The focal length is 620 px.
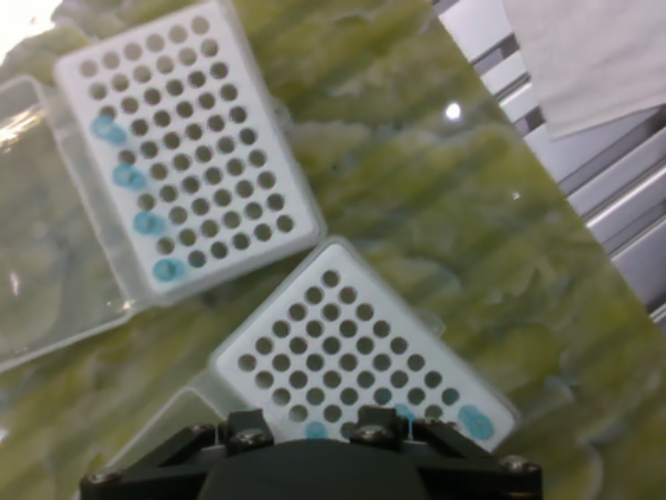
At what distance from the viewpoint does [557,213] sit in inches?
13.12

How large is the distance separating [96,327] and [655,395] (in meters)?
0.295

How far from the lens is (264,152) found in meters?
0.272

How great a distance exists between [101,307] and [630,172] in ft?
0.942

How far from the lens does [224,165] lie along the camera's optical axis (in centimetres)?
27.0

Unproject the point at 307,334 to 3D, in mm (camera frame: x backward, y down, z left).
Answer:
(-268, 36, 11)

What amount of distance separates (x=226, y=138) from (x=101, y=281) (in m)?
0.109

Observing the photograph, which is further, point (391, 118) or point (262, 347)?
point (391, 118)

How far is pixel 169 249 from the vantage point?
0.271m

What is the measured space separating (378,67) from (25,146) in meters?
0.187

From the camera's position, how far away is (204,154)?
27.3cm

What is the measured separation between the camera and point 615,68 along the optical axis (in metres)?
0.336

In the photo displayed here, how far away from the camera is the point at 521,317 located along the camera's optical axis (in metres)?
0.332

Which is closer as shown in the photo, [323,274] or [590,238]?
[323,274]

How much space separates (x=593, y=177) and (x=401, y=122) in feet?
0.349

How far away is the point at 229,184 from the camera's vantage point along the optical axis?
26.9 cm

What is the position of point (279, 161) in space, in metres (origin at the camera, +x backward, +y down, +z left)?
(-0.271, -0.038, 0.023)

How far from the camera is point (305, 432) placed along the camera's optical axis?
267 millimetres

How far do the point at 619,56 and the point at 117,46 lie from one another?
0.836 ft

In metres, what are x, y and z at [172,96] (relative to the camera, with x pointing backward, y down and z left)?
(-0.269, -0.066, 0.069)
